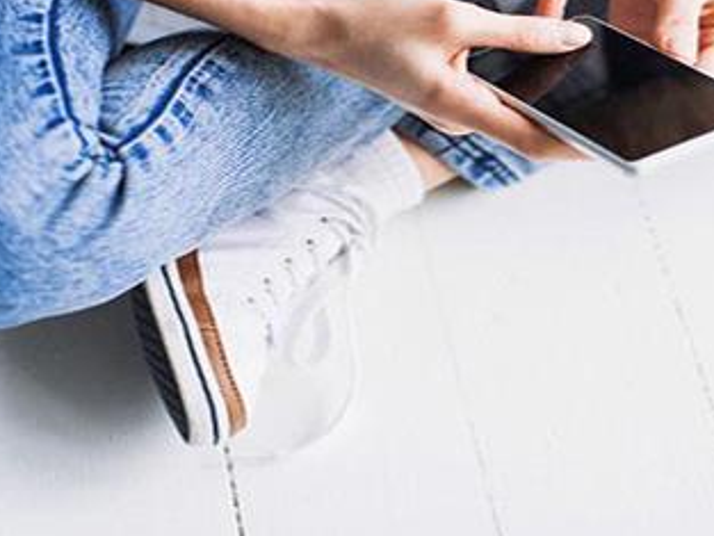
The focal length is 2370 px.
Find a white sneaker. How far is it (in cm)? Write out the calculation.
Pixel: (272, 309)
Edge pixels: (183, 436), (393, 135)
Span in the image = √((393 - 183)² + (436 - 135)²) = 367 px
True span ≈ 20.0 cm
Depth = focal length × true span / span in the image = 2370 × 20.0 / 367 = 129.2 cm
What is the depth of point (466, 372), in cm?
131.4
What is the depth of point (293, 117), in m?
1.23
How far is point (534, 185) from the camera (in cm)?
140.2
